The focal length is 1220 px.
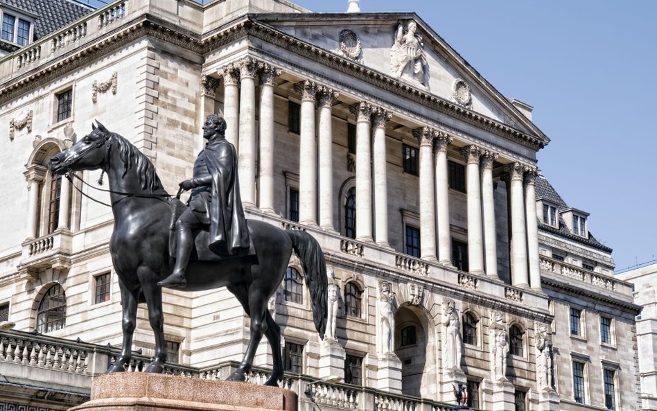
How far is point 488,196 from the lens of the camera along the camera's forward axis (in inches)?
2562

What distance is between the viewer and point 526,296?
212 ft

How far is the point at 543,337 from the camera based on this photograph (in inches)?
2552

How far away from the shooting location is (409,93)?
61594mm

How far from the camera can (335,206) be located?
59.8 meters

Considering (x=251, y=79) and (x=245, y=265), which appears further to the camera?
(x=251, y=79)

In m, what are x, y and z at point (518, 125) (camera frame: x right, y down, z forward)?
(10.55, -4.43, 67.62)

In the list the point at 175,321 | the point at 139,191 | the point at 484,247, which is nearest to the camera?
the point at 139,191

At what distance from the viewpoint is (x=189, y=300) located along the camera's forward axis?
173ft

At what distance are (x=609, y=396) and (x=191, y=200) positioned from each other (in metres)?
60.1

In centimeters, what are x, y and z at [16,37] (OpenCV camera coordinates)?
(-1766, -953, 6875)

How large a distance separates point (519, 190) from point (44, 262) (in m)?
26.8

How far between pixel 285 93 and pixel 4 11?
19338 millimetres

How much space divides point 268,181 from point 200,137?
3.89m

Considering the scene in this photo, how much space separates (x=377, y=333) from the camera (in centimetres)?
5619

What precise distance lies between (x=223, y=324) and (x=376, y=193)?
11793 millimetres

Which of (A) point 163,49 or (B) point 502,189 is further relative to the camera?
(B) point 502,189

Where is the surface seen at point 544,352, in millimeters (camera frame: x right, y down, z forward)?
(11466, 7804, 64562)

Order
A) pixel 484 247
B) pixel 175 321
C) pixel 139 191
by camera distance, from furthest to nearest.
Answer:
pixel 484 247, pixel 175 321, pixel 139 191

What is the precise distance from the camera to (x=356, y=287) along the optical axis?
5600cm

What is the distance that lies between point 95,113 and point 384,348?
56.2ft

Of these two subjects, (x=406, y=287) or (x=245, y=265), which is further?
(x=406, y=287)

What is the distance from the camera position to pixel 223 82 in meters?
56.1
